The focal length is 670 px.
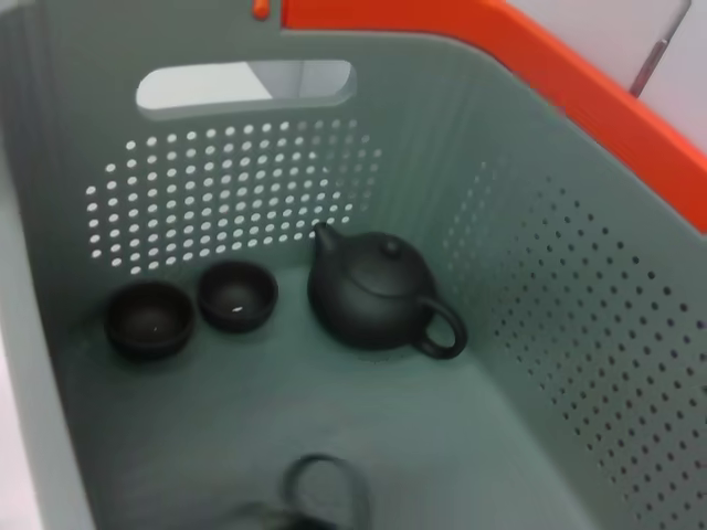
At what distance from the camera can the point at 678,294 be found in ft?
0.98

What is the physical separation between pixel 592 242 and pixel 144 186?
0.22 metres

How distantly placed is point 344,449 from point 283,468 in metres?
0.04

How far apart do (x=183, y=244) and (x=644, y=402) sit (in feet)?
0.83

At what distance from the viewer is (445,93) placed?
371 mm

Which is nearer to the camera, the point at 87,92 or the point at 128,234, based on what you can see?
the point at 87,92

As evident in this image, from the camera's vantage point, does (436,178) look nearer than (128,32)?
No

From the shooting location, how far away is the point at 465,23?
13.76 inches

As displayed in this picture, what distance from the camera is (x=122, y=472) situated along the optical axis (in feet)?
1.07

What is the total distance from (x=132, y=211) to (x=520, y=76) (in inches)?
8.28

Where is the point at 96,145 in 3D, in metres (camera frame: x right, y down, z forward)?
(-0.118, -0.055, 0.302)

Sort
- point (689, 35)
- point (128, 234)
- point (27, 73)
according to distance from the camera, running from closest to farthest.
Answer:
point (27, 73)
point (689, 35)
point (128, 234)

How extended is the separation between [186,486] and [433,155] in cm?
22.9

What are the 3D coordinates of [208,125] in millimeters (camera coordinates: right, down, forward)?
(-73, -70, 326)

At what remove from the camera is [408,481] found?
1.168ft

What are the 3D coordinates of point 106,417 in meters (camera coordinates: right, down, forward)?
(-0.129, 0.076, 0.344)

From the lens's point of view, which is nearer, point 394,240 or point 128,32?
point 128,32

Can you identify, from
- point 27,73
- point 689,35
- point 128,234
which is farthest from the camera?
point 128,234

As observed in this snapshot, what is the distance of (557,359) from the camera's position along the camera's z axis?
368 mm

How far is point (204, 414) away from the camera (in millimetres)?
358

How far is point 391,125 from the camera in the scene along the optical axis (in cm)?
38.2

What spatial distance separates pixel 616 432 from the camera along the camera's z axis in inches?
13.51

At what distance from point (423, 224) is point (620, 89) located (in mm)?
154
